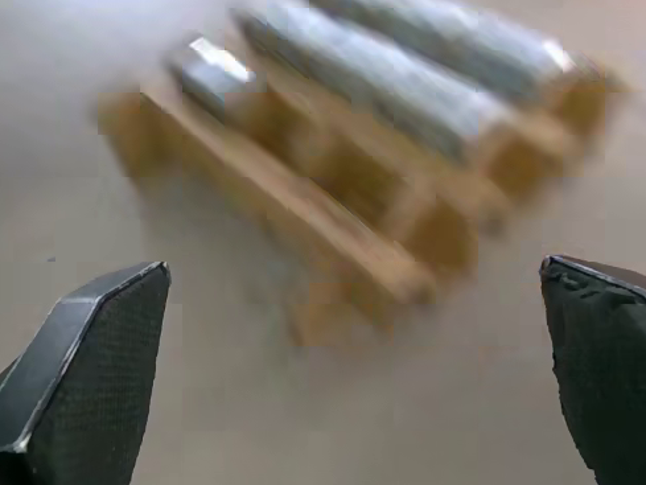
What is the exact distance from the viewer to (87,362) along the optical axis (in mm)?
66

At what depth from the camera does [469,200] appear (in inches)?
7.77

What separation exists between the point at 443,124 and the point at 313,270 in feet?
0.252

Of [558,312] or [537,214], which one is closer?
[558,312]

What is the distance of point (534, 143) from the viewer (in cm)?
20.8

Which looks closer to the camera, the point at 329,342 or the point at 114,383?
the point at 114,383

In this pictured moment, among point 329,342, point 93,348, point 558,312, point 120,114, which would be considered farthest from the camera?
point 120,114

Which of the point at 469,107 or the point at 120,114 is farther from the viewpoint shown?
the point at 120,114

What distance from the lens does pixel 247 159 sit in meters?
0.218

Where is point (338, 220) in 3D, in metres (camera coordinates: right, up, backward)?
(0.006, 0.008, -0.187)

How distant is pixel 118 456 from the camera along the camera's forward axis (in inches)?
2.86

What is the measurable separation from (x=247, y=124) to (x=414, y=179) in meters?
0.087

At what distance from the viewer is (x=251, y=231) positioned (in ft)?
0.770

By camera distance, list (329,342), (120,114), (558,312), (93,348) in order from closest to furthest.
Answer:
1. (93,348)
2. (558,312)
3. (329,342)
4. (120,114)

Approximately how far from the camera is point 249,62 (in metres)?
0.255

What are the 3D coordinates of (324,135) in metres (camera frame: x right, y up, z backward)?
(0.000, 0.046, -0.225)

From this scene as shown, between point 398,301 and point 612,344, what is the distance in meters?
0.113

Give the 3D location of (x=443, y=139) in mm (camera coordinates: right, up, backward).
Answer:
(47, 41, -206)

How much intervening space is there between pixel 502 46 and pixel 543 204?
0.068 m

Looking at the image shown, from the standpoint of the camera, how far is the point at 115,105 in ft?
0.806

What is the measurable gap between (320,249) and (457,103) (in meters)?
0.081

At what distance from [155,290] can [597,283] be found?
0.075 meters

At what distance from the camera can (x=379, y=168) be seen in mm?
209
